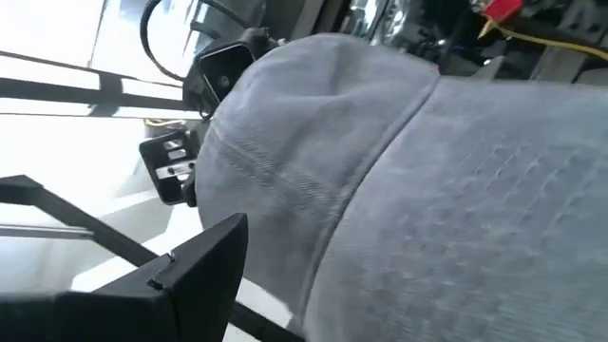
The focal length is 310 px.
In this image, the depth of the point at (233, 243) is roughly 3.4 inches.
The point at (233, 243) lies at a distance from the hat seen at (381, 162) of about 2.1 inches.
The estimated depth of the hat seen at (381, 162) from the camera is 4.0 inches.
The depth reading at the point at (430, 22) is 129.6 inches.
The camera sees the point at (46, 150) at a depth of 78.1 inches.
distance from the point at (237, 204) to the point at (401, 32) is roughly 148.2 inches
